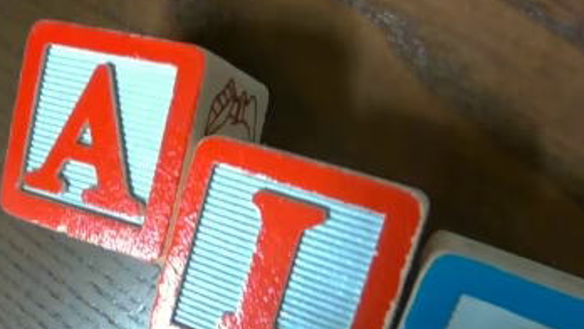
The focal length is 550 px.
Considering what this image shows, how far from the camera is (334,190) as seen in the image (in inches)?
2.61

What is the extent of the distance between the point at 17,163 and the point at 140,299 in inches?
1.57

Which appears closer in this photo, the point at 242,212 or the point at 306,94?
the point at 242,212

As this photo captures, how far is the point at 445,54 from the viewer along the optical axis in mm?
94

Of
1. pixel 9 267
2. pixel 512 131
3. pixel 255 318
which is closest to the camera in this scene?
pixel 255 318

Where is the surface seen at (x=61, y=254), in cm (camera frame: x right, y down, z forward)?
(-4.9, 1.9, 11.0)

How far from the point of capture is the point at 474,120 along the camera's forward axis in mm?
93

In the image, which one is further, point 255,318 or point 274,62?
point 274,62

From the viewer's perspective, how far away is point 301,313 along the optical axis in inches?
2.61

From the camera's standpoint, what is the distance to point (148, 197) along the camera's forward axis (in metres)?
0.073

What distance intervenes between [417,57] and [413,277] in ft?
0.142

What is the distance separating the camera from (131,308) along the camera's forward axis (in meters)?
0.105

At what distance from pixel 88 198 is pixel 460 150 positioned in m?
0.059

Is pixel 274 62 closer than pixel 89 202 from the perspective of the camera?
No

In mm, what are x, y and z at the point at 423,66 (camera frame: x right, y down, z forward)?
(21, -16, 95)

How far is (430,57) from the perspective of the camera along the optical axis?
0.310ft

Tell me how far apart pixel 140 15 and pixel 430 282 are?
77 millimetres

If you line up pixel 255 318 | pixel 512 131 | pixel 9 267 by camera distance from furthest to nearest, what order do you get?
pixel 9 267
pixel 512 131
pixel 255 318

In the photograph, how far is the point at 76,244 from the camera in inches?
4.29

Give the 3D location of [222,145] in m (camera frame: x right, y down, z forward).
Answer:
(-0.009, -0.002, 0.070)

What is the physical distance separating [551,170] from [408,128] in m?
0.022

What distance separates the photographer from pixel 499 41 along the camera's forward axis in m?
0.092
